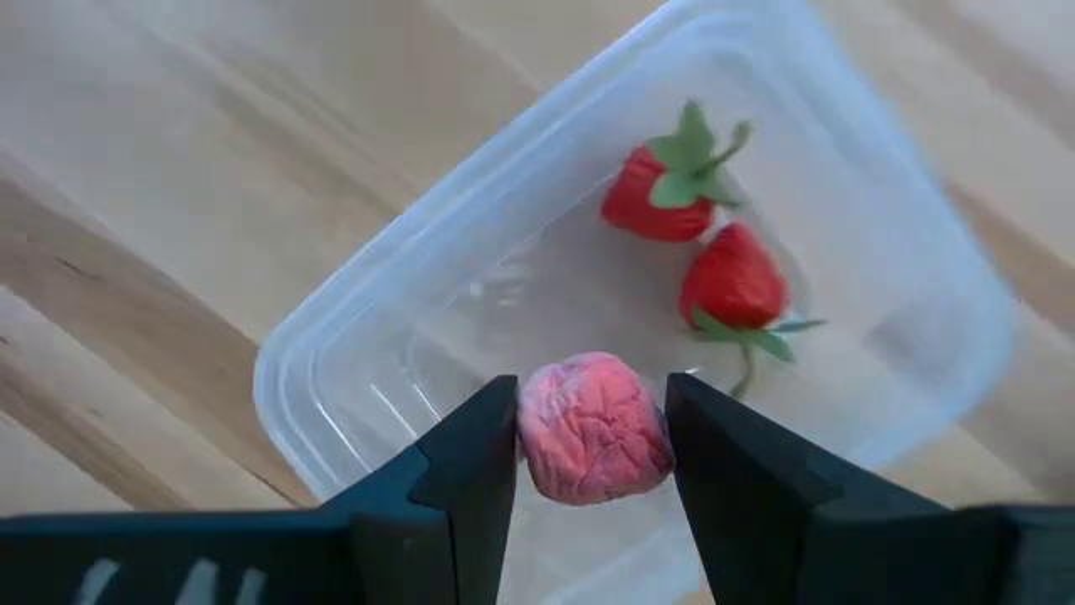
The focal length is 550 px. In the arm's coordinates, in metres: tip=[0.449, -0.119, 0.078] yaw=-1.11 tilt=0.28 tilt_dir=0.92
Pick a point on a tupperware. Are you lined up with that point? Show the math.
Tupperware: at (498, 284)
Going straight down, the gripper lands at: (595, 400)
Error right in the picture ≈ -0.037 m
Error up in the picture ≈ 0.018 m
Picture right, in the arm's axes = (cos(yaw), sin(yaw)) = (cos(-1.11), sin(-1.11)) = (0.445, -0.896)
Picture up, in the arm's axes = (-sin(yaw), cos(yaw)) = (0.896, 0.445)
Move = error right × picture right + error up × picture up = -0.037 × (0.445, -0.896) + 0.018 × (0.896, 0.445) = (0.000, 0.041) m
New position = tip + move = (0.449, -0.119) + (0.000, 0.041) = (0.449, -0.078) m
Distance to move = √(0.000² + 0.041²) = 0.041 m
Lined up (within 0.02 m)? 0.041 ≥ 0.02, so no
